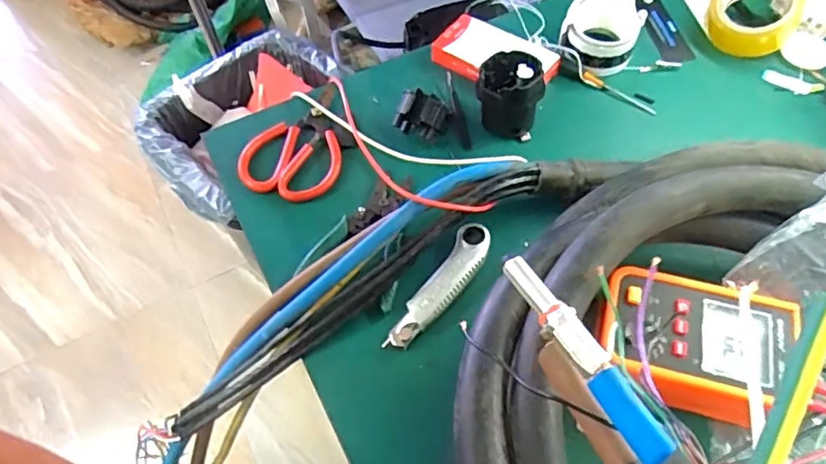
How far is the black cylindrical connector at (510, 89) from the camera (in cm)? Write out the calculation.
Opposite edges: (510, 51), (510, 139)
True span parallel to the image plane ~ 10.1 cm
Span in the image = 139 - 51 = 88 px
Focal length ~ 580 px
Depth = focal length * true span / span in the image = 580 * 10.1 / 88 = 66.6 cm
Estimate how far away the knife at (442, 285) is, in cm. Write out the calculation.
Opposite edges: (485, 226), (397, 348)
True span parallel to the image plane ~ 14.6 cm
Span in the image = sqrt((485 - 397)**2 + (348 - 226)**2) = 150 px
Depth = focal length * true span / span in the image = 580 * 14.6 / 150 = 56.5 cm
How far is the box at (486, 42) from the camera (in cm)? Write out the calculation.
Opposite edges: (440, 34), (549, 81)
True span parallel to the image plane ~ 15.3 cm
Span in the image = sqrt((549 - 440)**2 + (81 - 34)**2) = 119 px
Depth = focal length * true span / span in the image = 580 * 15.3 / 119 = 74.6 cm
